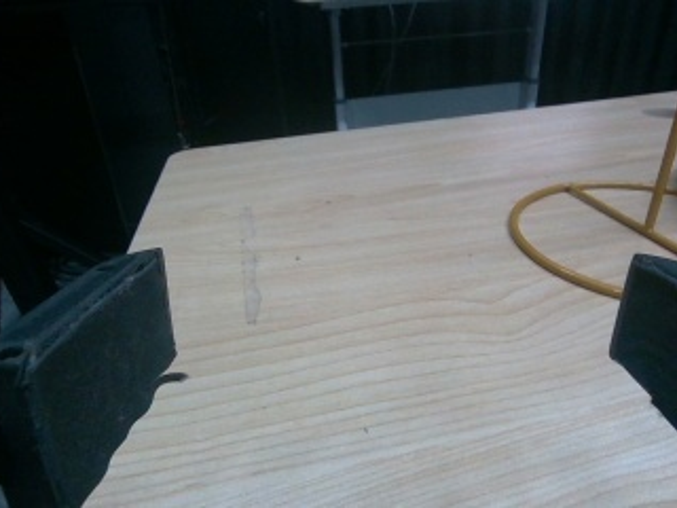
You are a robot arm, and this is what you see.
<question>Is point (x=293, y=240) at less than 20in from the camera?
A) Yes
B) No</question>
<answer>A</answer>
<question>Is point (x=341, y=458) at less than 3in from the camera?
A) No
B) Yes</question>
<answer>A</answer>
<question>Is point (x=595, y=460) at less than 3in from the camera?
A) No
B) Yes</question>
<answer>A</answer>
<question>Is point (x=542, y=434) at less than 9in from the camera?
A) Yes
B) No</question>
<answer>A</answer>
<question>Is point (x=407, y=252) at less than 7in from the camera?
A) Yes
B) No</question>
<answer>B</answer>
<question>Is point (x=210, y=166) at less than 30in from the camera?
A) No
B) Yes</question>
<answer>B</answer>
